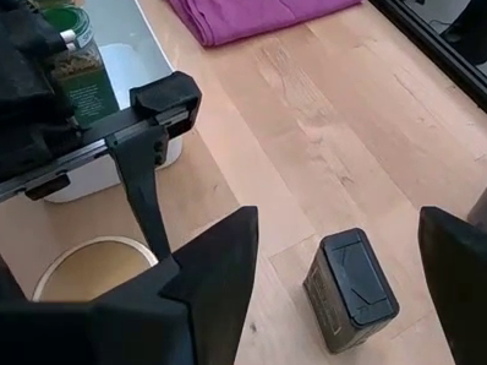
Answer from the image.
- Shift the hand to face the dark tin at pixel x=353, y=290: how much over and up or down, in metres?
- The horizontal and vertical correction to target the dark tin at pixel x=353, y=290 is 0.020 m to the right and 0.101 m down.
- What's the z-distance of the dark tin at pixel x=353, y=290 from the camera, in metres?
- The dark tin at pixel x=353, y=290 appears at a camera distance of 0.232 m.
